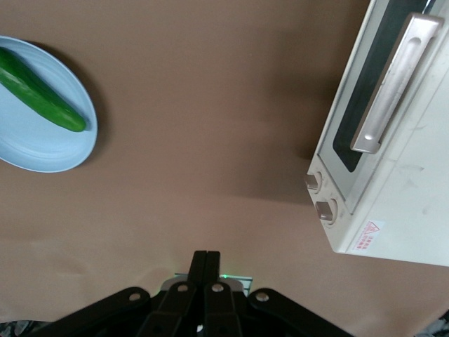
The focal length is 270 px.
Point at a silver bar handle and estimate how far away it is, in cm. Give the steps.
Pixel: (396, 80)
Edges: (381, 76), (404, 88)
Size in the image = √((404 − 381)² + (88 − 76)²) = 26 px
Physical size ≈ 2.6 cm
Distance = focal length × physical size ÷ size in the image = 270 × 2.6 ÷ 26 = 27.0 cm
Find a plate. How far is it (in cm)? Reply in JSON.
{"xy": [42, 150], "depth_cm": 49.4}
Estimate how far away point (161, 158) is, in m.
0.51
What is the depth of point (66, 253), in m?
0.64
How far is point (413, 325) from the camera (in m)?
0.83
